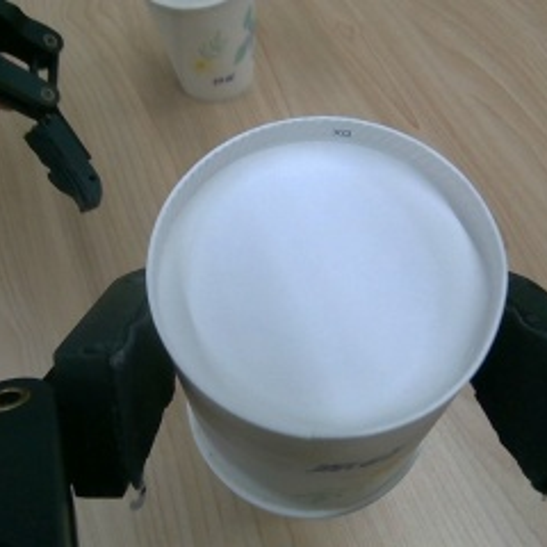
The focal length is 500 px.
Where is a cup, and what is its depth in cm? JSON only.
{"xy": [206, 28], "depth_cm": 28.1}
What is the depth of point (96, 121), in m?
0.340
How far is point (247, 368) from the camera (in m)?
0.076
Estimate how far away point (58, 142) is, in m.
0.200
